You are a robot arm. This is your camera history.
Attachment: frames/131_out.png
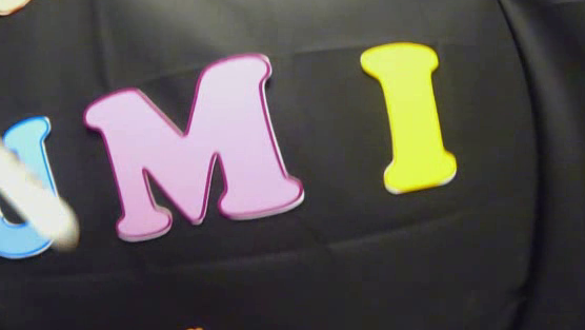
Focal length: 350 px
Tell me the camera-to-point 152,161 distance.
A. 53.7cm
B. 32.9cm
A

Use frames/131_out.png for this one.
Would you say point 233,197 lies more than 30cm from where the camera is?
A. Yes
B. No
A

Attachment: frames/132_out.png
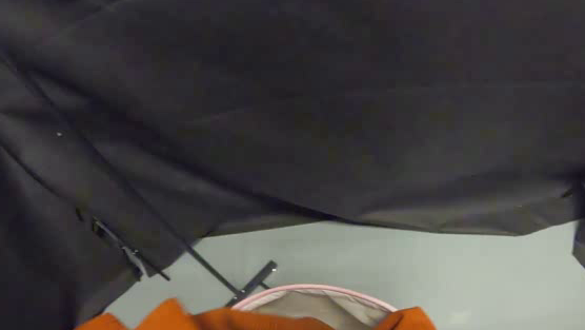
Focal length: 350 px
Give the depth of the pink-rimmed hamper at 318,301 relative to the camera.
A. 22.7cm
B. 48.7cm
B

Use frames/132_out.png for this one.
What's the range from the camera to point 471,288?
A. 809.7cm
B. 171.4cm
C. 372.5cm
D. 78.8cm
D

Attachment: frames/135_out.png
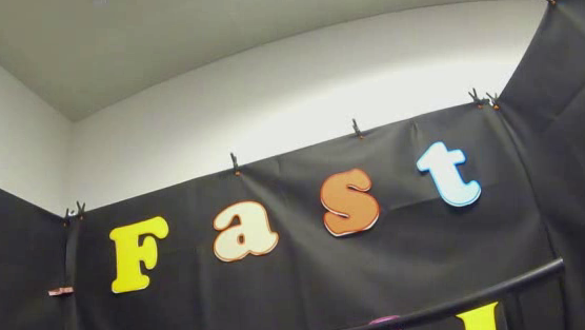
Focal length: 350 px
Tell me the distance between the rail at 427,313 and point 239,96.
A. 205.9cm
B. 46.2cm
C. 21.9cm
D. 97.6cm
A

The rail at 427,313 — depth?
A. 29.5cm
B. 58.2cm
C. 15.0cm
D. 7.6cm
A

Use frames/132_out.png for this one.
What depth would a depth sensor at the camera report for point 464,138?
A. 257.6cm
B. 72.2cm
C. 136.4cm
B

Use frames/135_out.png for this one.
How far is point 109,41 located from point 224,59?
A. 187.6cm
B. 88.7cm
B

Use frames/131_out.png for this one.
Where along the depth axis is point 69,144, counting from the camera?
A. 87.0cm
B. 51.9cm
B

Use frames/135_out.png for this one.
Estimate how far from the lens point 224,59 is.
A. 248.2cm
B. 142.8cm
A

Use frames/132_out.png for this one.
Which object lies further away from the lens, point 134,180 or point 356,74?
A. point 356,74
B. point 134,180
B

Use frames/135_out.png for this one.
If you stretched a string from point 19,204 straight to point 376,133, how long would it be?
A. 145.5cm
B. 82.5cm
A

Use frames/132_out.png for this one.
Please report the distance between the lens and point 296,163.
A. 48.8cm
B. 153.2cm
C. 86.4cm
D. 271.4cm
C

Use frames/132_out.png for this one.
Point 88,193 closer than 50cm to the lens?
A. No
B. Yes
A

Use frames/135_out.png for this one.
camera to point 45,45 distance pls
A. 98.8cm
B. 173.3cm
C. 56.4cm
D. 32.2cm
B

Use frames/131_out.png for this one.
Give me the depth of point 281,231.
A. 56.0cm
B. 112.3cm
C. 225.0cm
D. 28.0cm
A

